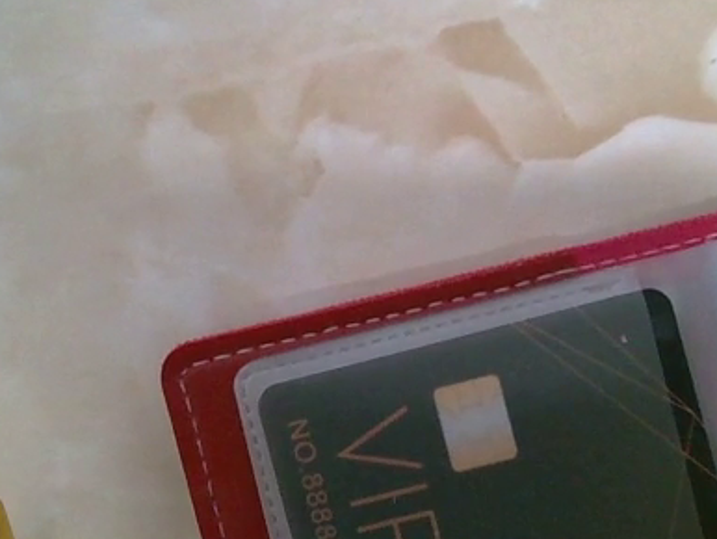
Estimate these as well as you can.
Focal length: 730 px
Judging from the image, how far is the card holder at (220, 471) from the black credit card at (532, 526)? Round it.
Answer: 4 centimeters
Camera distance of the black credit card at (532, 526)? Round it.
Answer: 9 centimeters
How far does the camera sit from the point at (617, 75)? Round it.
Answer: 10 centimeters
